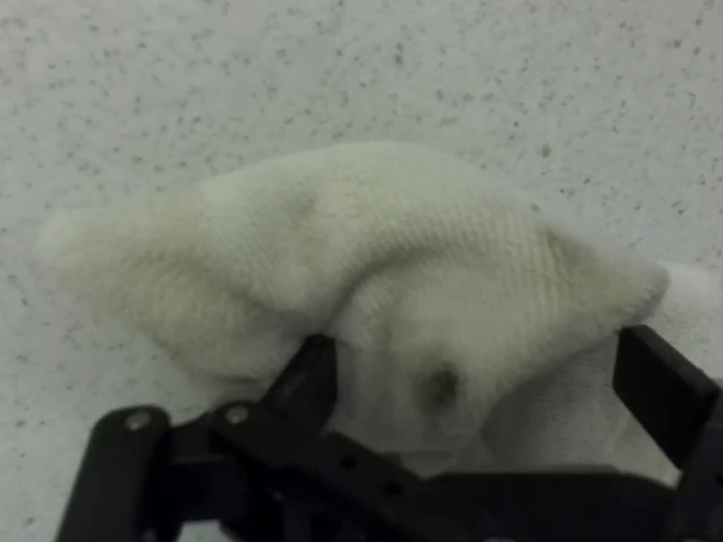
the towel located at column 387, row 218 camera distance (mm) = 131
the surface at column 450, row 369 depth (mm) = 146
the surface at column 193, row 424 depth estimate (mm) = 106
Euclidean distance the surface at column 221, row 45 to the towel located at column 387, row 218 (mm) = 56
camera range to the surface at column 221, row 45 (mm) = 129
